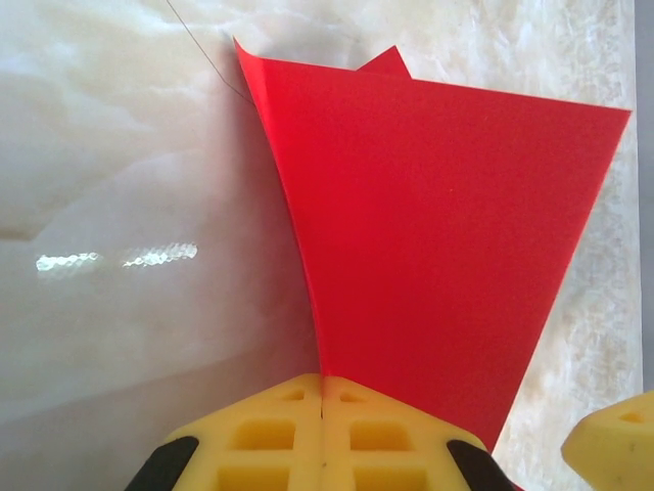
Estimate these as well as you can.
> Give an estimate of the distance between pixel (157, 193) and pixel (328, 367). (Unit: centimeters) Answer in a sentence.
The straight-line distance between pixel (157, 193) and pixel (328, 367) is 6.3 centimeters.
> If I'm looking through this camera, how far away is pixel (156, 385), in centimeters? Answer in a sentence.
The z-distance from the camera to pixel (156, 385) is 8.7 centimeters.
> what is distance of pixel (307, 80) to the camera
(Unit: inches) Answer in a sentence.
In this image, the depth of pixel (307, 80) is roughly 4.0 inches.
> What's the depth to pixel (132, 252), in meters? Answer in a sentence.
The range from the camera to pixel (132, 252) is 0.083 meters.
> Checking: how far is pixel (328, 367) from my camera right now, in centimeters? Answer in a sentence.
Seen from the camera, pixel (328, 367) lies at a depth of 11.0 centimeters.
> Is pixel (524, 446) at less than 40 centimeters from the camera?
Yes
